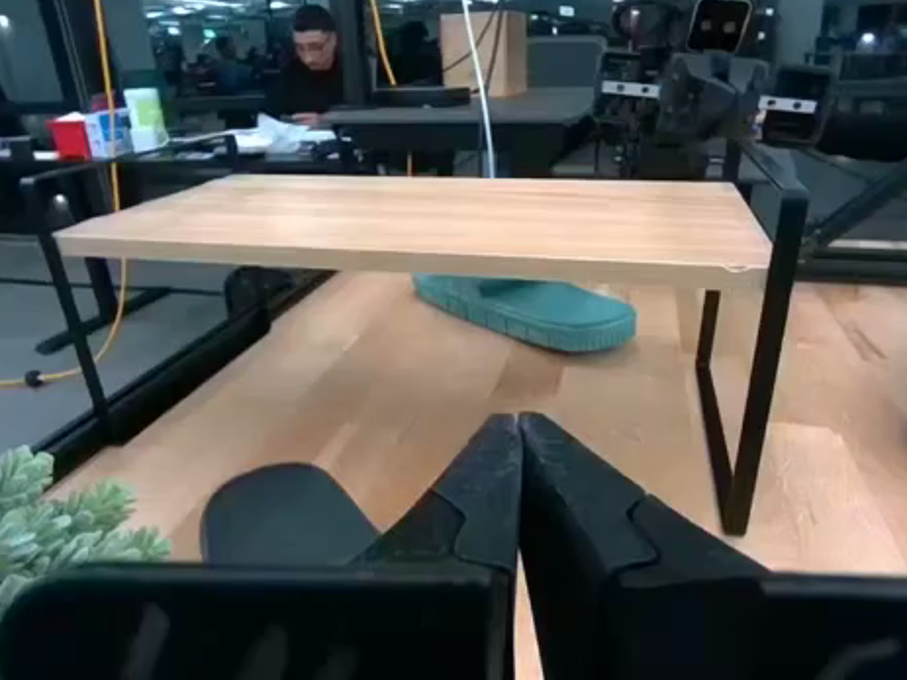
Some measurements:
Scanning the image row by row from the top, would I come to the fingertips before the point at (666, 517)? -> Yes.
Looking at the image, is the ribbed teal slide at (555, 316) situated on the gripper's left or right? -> Right.
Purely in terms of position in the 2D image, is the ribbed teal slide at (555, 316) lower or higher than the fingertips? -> Higher.
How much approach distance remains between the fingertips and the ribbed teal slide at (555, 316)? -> 42.1 centimeters.
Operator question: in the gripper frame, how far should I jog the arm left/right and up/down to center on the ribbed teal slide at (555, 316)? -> Right 7.1 centimeters, down 11.7 centimeters.
